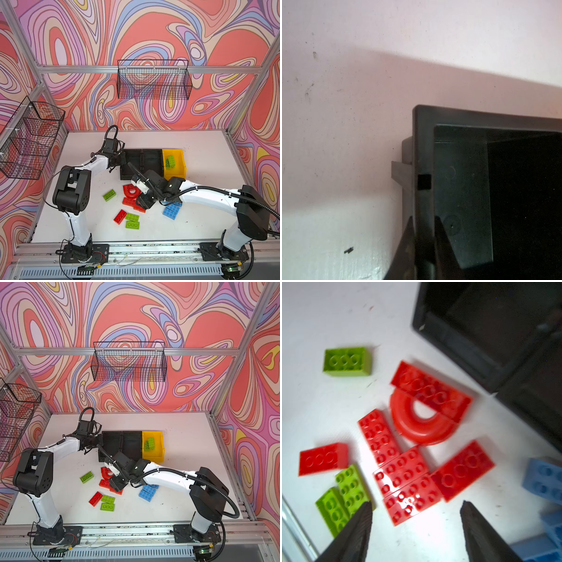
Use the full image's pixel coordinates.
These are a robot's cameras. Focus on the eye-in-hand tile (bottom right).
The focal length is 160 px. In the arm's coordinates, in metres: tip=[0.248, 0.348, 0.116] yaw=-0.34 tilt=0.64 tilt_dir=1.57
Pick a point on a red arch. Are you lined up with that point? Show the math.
Red arch: at (418, 427)
Going straight down, the gripper lands at: (433, 480)
Error right in the image ≈ -0.020 m
Error up in the image ≈ 0.056 m
Image right, in the arm's axes = (cos(yaw), sin(yaw)) = (cos(-0.34), sin(-0.34)) = (0.943, -0.333)
Image up, in the arm's axes = (-sin(yaw), cos(yaw)) = (0.333, 0.943)
Move = error right · image right + error up · image up = -0.020 · (0.943, -0.333) + 0.056 · (0.333, 0.943) = (0.000, 0.059) m
Goal = tip + move = (0.248, 0.348) + (0.000, 0.059) = (0.248, 0.407) m
Length of the move = √(0.000² + 0.059²) = 0.059 m
Lined up (within 0.02 m)? 0.059 ≥ 0.02, so no
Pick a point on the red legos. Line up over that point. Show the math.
Red legos: at (407, 488)
Going straight down, the gripper lands at: (433, 480)
Error right in the image ≈ -0.031 m
Error up in the image ≈ -0.010 m
Image right, in the arm's axes = (cos(yaw), sin(yaw)) = (cos(-0.34), sin(-0.34)) = (0.943, -0.333)
Image up, in the arm's axes = (-sin(yaw), cos(yaw)) = (0.333, 0.943)
Move = error right · image right + error up · image up = -0.031 · (0.943, -0.333) + (-0.010) · (0.333, 0.943) = (-0.033, 0.001) m
Goal = tip + move = (0.248, 0.348) + (-0.033, 0.001) = (0.215, 0.349) m
Length of the move = √((-0.033)² + 0.001²) = 0.033 m
Lined up before the move (within 0.02 m)? 0.033 ≥ 0.02, so no
